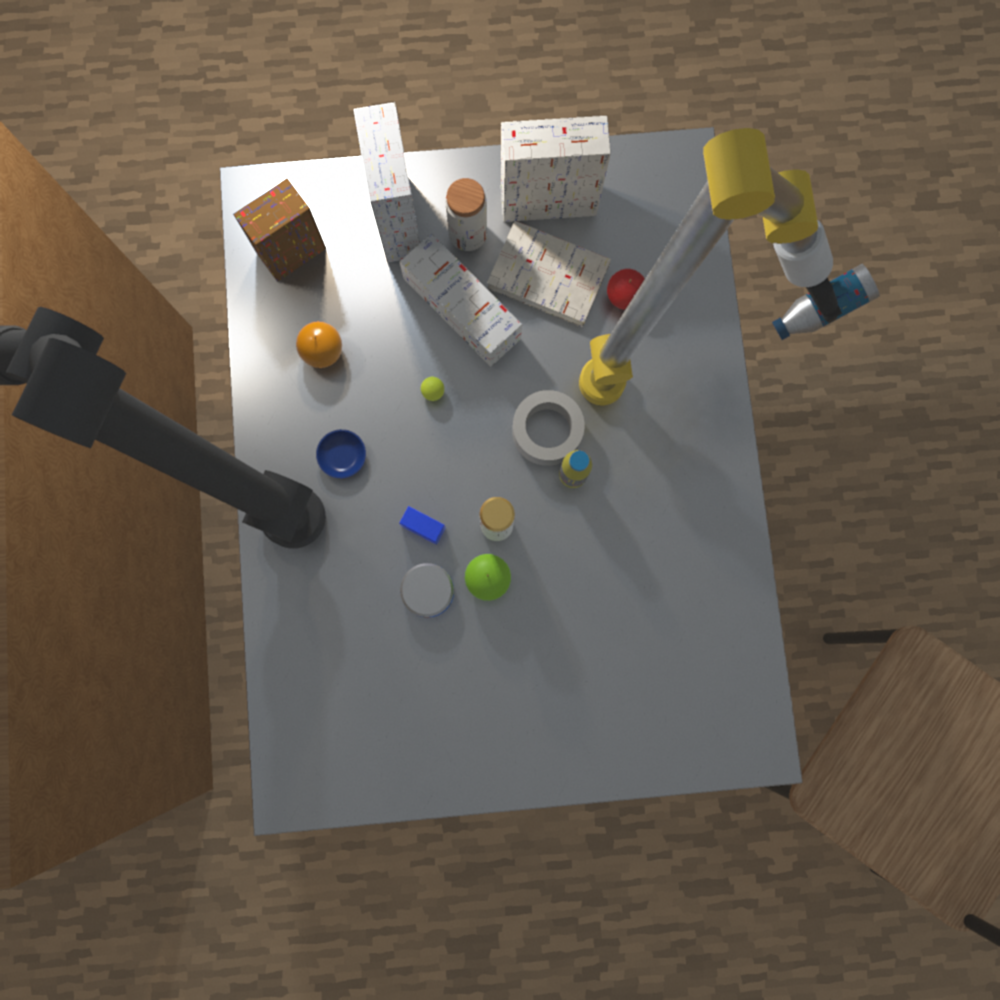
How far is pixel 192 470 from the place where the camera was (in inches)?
46.40

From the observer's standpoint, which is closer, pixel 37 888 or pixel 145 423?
pixel 145 423

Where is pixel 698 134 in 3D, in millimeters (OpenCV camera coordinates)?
(347, -639, 1697)

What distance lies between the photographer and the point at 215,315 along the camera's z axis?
2.470m

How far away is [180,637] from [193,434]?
1.101 m

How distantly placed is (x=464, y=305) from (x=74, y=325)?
63.1cm

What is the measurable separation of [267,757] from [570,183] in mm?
1030

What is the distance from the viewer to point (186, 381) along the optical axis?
236.9 centimetres

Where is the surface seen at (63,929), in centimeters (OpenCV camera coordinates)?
(-100.8, 99.2, 224.0)

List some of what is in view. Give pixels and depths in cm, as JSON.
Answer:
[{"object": "can", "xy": [497, 518], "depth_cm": 145.4}, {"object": "book", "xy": [548, 273], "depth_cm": 162.8}]

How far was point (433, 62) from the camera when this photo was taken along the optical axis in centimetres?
258.2

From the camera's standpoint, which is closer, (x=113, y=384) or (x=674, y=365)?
(x=113, y=384)

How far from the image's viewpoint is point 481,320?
156.4cm

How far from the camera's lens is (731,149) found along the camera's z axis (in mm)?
902

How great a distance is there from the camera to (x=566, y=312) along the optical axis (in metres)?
1.618

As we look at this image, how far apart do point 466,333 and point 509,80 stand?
1.302 m

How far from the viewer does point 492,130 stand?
2553 millimetres

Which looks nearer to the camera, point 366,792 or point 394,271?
point 366,792
